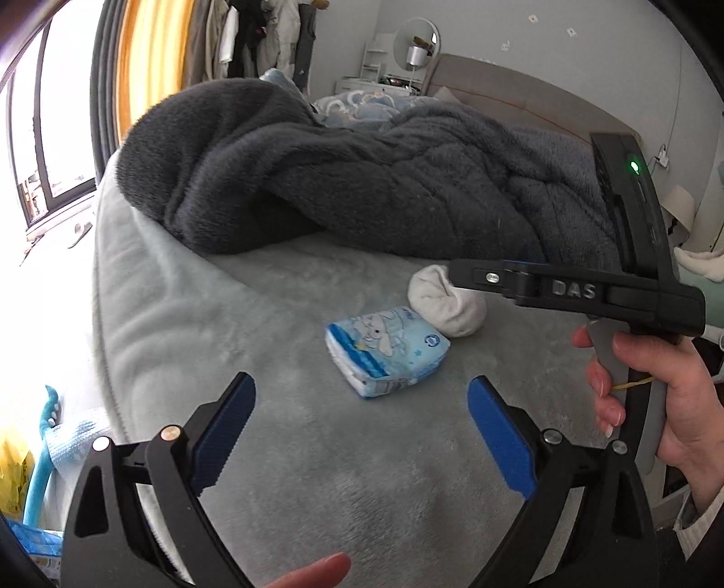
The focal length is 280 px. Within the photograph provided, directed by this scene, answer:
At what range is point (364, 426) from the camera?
14.5 cm

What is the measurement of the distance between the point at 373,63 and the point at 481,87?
105.4 cm

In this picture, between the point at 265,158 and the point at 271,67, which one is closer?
the point at 265,158

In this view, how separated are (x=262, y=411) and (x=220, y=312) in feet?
0.284

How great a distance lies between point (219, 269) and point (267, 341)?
0.089 metres

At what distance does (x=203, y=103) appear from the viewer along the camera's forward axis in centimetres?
19.8

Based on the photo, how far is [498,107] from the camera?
129.9 centimetres

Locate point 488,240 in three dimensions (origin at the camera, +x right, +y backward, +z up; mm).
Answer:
(152, -301, 70)

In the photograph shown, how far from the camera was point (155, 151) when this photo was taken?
0.194 meters

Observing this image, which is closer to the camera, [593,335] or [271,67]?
[593,335]

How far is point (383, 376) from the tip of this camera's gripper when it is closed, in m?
0.035

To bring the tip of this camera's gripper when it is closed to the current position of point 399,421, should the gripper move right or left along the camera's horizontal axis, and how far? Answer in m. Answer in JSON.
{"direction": "right", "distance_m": 0.023}

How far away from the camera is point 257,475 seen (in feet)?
0.374

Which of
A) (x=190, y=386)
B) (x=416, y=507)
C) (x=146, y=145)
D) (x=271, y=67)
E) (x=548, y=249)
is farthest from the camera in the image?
(x=271, y=67)

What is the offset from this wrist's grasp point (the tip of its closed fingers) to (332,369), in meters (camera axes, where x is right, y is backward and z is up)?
(-0.017, -0.043, -0.010)

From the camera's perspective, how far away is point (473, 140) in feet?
1.183

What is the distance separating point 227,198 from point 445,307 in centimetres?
19.8

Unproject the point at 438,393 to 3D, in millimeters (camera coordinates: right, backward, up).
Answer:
(52, -171, -61)

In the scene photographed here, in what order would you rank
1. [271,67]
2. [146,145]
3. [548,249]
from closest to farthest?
[146,145]
[548,249]
[271,67]

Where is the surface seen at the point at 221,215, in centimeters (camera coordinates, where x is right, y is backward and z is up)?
(-12.0, -21.3, 7.3)

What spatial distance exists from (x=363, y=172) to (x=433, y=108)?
11.79 inches

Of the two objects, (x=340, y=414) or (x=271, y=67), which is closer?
(x=340, y=414)

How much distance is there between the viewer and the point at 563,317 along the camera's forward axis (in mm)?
268

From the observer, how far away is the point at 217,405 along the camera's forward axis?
0.084 meters

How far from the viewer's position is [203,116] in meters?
0.201

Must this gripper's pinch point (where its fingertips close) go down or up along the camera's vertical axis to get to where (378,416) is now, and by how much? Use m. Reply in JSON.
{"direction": "down", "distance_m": 0.033}

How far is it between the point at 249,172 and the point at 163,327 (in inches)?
5.49
